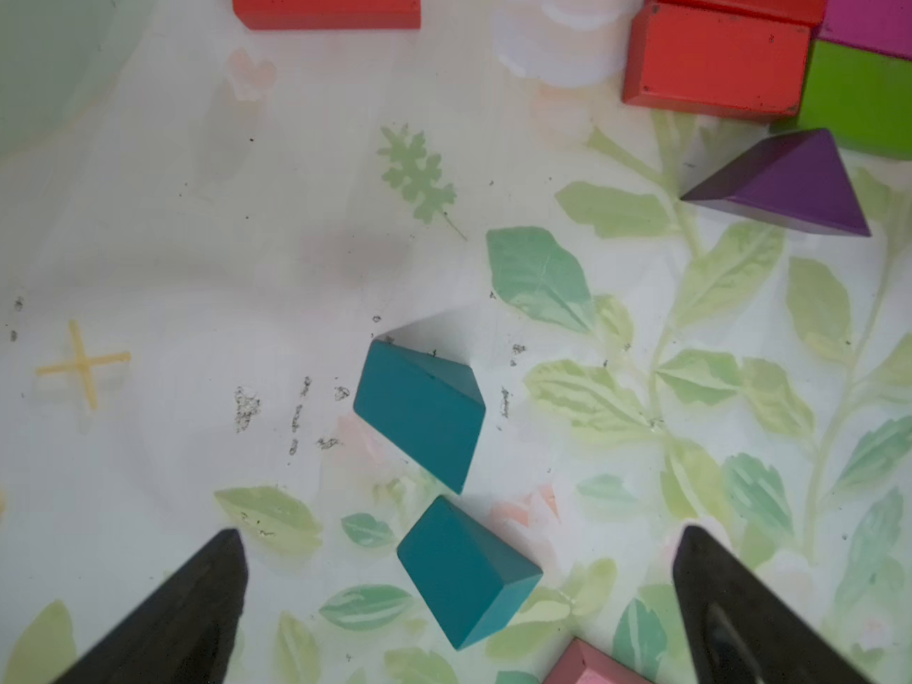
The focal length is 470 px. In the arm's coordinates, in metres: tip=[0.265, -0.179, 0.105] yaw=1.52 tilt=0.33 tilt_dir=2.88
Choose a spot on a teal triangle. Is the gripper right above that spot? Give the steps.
Teal triangle: pixel (420, 411)
Going straight down, the gripper lands at: (454, 427)
Offset right in the picture: about -0.012 m
Offset up in the picture: about 0.000 m
Picture right, in the arm's axes = (cos(yaw), sin(yaw)) = (cos(1.52), sin(1.52)) = (0.051, 0.999)
Picture up, in the arm's axes = (-sin(yaw), cos(yaw)) = (-0.999, 0.051)
Move = offset right * picture right + offset up * picture up = -0.012 * (0.051, 0.999) + 0.000 * (-0.999, 0.051) = (-0.001, -0.012) m
Goal = tip + move = (0.265, -0.179) + (-0.001, -0.012) = (0.264, -0.191) m
Distance to move = sqrt((-0.001)^2 + (-0.012)^2) = 0.012 m
Lined up (within 0.02 m)? 0.012 < 0.02, so yes
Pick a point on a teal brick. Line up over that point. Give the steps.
Teal brick: pixel (467, 572)
Going straight down, the gripper lands at: (454, 427)
Offset right in the picture: about 0.005 m
Offset up in the picture: about -0.063 m
Picture right, in the arm's axes = (cos(yaw), sin(yaw)) = (cos(1.52), sin(1.52)) = (0.051, 0.999)
Picture up, in the arm's axes = (-sin(yaw), cos(yaw)) = (-0.999, 0.051)
Move = offset right * picture right + offset up * picture up = 0.005 * (0.051, 0.999) + (-0.063) * (-0.999, 0.051) = (0.063, 0.002) m
Goal = tip + move = (0.265, -0.179) + (0.063, 0.002) = (0.328, -0.177) m
Distance to move = sqrt(0.063^2 + 0.002^2) = 0.063 m
Lined up before moving (within 0.02 m)? 0.063 >= 0.02, so no
